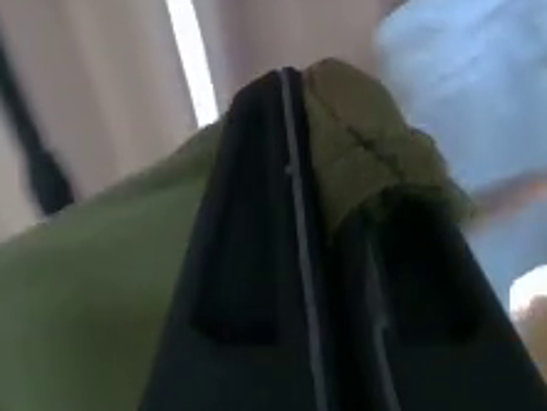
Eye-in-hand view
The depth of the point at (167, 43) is 868 millimetres.
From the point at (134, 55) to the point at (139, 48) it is 13 millimetres.
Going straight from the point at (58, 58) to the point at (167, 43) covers 120 millimetres.
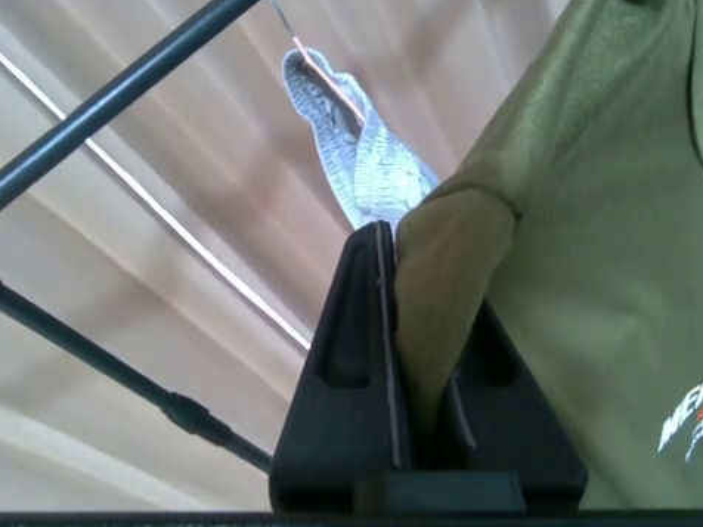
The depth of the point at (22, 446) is 819 millimetres.
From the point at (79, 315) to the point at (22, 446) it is 280 millimetres.
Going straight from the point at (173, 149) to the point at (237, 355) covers 414 millimetres.
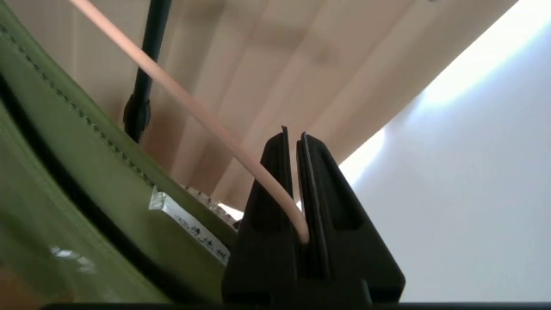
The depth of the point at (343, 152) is 1026 millimetres.
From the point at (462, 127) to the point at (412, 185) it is 205 millimetres.
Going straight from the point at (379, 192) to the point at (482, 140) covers 319 millimetres.
